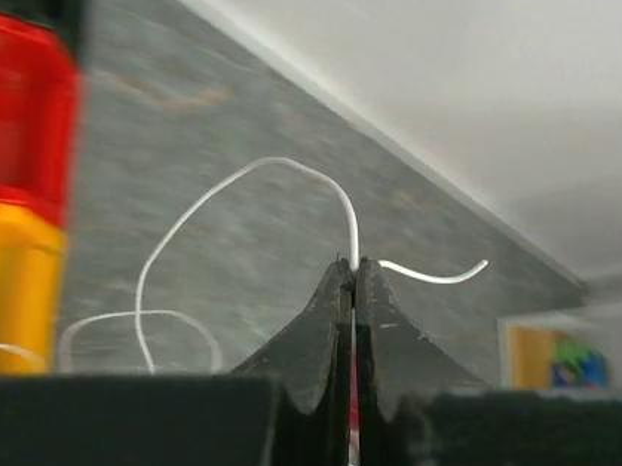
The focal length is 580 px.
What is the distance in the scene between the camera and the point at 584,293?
3.290 feet

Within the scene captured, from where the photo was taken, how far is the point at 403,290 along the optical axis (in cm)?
68.6

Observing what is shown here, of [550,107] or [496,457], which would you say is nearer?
[496,457]

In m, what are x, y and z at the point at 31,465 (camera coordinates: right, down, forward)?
(-0.015, 0.012, 0.033)

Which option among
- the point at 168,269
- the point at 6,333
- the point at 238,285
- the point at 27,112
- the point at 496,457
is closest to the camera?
the point at 496,457

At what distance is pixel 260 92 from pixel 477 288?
0.401 meters

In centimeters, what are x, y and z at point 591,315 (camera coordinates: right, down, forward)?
(44.1, 13.0, 88.6)

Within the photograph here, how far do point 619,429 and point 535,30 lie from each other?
0.590m

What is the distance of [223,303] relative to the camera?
0.527 meters

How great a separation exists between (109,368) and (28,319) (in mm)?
85

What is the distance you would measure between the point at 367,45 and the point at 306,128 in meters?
0.111

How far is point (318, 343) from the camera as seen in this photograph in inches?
3.69

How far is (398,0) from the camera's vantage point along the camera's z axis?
1.789 ft

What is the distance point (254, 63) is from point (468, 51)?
224mm

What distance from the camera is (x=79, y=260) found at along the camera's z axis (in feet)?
1.490

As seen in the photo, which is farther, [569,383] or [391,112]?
[569,383]

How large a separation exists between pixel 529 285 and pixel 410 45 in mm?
461

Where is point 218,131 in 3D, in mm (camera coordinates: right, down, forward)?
(-87, -97, 560)

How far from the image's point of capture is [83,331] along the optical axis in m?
0.447

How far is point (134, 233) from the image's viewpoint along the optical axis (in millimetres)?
486

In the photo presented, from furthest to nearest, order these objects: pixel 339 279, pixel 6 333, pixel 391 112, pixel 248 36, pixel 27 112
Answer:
pixel 391 112
pixel 248 36
pixel 27 112
pixel 6 333
pixel 339 279

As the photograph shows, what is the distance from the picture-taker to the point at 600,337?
87.6 cm

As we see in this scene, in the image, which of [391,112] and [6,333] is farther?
[391,112]
